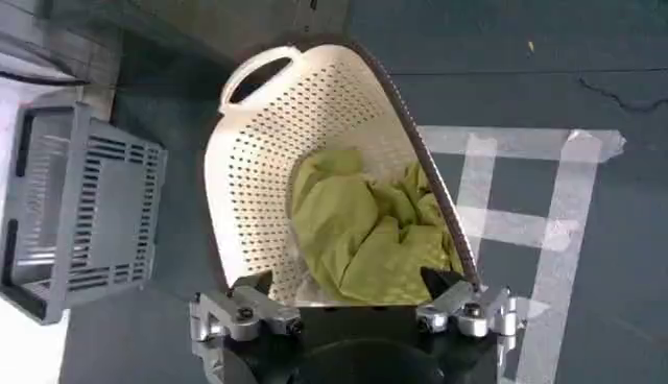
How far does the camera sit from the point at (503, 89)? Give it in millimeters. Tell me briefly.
It's about 796 mm away.
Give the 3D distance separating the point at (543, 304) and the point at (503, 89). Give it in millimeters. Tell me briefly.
It comes to 484 mm.
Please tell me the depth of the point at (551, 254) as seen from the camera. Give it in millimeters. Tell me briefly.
Its depth is about 719 mm.
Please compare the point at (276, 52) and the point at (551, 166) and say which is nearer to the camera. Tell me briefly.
The point at (276, 52), by the look of it.
